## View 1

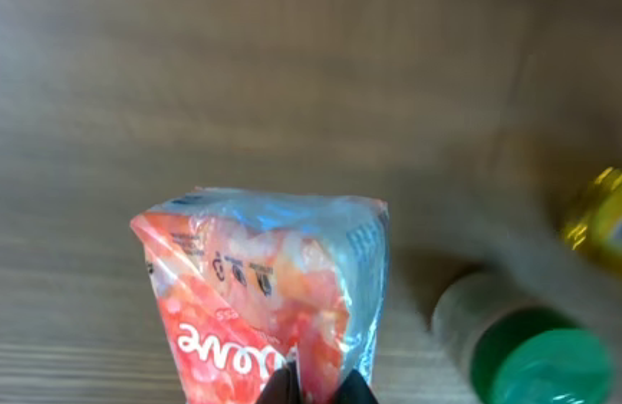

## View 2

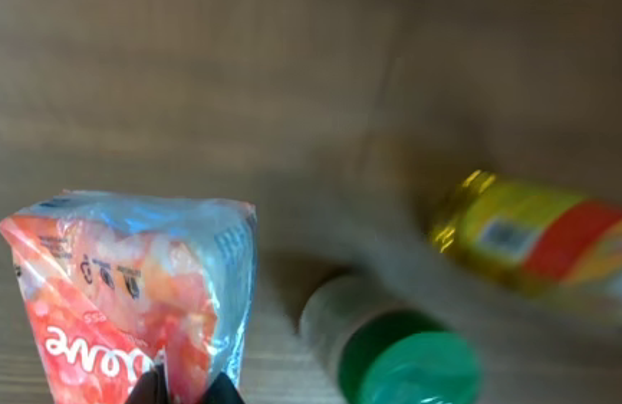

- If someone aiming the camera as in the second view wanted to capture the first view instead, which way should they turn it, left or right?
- left
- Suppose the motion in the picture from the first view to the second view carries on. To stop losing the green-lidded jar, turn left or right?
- left
